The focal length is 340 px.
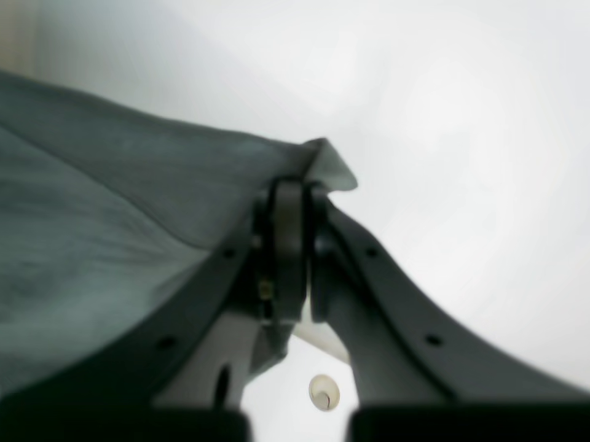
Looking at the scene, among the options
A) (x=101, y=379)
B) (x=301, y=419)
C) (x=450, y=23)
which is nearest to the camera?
(x=101, y=379)

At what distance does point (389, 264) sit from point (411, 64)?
0.38 metres

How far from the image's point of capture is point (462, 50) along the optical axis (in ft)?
1.21

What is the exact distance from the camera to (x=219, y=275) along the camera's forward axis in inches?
3.06

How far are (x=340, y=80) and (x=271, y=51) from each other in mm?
92

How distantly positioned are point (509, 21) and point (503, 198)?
0.20 metres

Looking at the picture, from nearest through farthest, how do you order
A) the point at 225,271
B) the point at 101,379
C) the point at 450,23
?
the point at 101,379
the point at 225,271
the point at 450,23

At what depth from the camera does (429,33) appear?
369 millimetres

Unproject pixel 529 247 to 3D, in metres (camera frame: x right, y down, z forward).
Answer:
(0.319, 0.036, 0.450)

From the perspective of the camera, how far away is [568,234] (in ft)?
1.41

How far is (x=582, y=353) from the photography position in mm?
516

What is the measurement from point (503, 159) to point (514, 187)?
42 mm

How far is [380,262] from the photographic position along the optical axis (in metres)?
0.08

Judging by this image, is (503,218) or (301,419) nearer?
(503,218)

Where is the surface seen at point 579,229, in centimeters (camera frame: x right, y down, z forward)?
(36.8, 1.1, 42.5)

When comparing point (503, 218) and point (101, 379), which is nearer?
point (101, 379)

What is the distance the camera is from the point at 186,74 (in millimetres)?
450

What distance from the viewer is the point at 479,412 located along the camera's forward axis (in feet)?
0.12

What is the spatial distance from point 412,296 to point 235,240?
47 mm

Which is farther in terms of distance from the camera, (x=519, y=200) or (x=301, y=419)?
(x=301, y=419)

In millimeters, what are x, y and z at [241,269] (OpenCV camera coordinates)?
(-13, 12, 81)

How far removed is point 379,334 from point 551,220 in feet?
1.58

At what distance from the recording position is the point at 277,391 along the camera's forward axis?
626 millimetres
